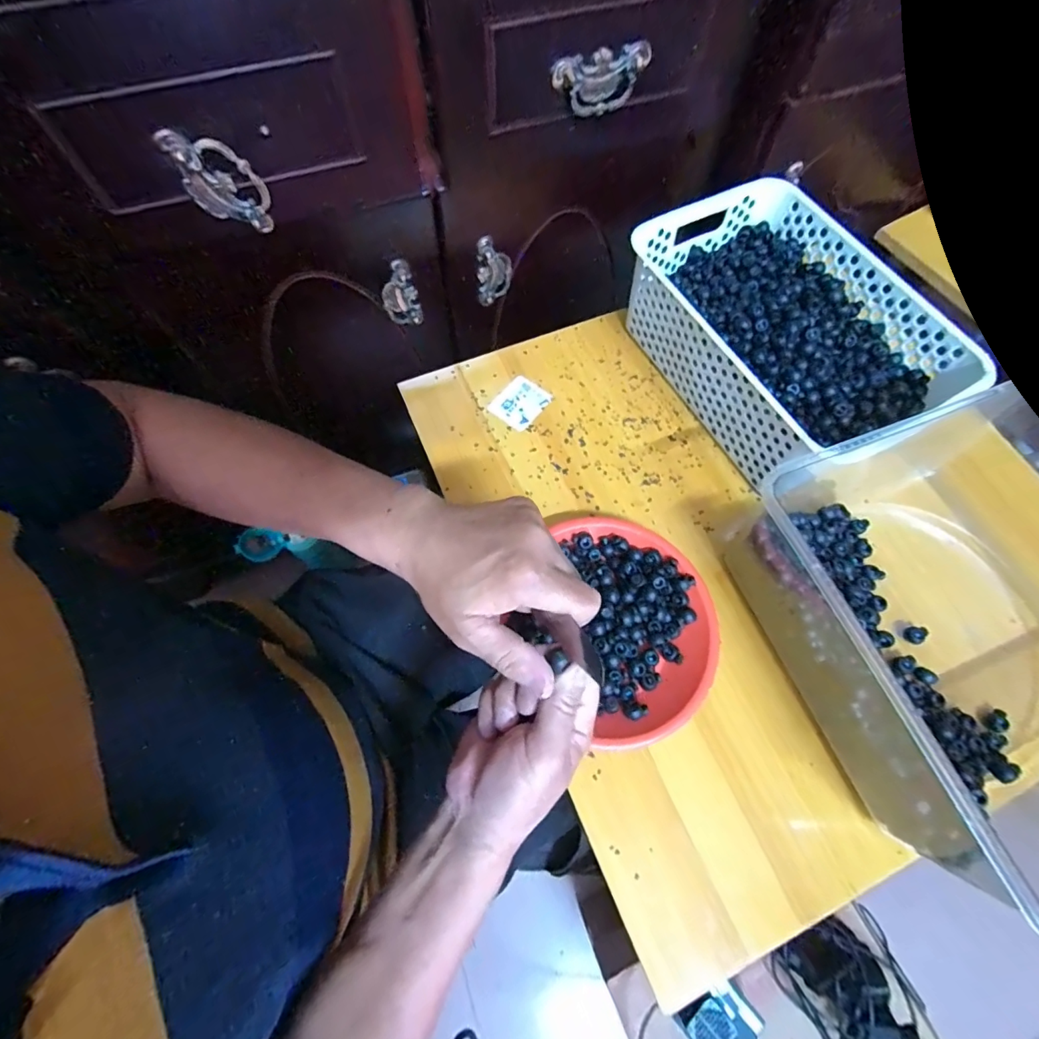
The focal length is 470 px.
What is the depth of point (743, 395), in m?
0.449
